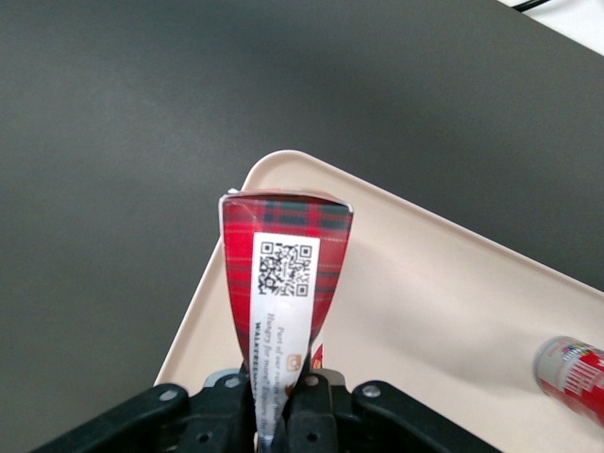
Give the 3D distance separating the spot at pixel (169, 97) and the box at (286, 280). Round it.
10 inches.

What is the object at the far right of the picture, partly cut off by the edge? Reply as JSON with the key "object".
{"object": "red and white cylindrical container"}

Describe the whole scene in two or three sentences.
A black gripper is holding a red tartan package with a white label and a QR code. Behind it is a pale tray on a dark grey surface, with a red and white cylindrical item lying on the right side of the tray.

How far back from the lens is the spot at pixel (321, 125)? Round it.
12 inches.

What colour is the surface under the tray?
Dark grey

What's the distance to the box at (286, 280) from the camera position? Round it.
4 inches.

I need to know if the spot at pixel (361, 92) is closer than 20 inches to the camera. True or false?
True.

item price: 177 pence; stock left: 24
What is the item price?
The item price is 177 pence.

